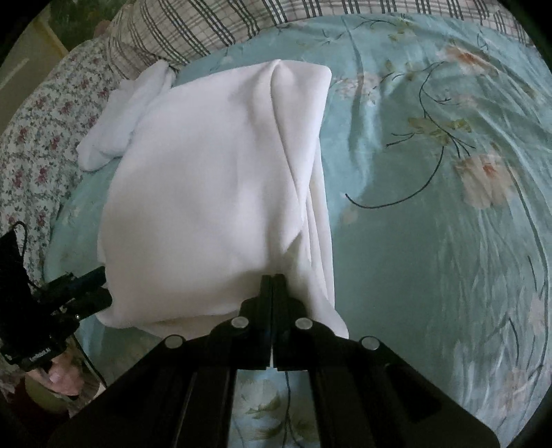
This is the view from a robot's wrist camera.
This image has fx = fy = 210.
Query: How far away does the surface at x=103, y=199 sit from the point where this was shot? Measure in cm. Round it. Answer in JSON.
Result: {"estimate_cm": 34}
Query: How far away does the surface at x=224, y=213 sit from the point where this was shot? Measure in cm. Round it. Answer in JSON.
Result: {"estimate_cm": 13}
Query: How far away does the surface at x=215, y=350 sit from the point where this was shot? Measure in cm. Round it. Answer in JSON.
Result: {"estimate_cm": 6}
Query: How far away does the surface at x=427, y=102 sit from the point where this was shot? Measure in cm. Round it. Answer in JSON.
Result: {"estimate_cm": 15}
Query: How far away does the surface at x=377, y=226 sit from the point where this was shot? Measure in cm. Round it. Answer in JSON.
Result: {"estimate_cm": 12}
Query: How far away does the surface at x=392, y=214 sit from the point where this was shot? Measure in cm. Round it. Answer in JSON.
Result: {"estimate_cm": 12}
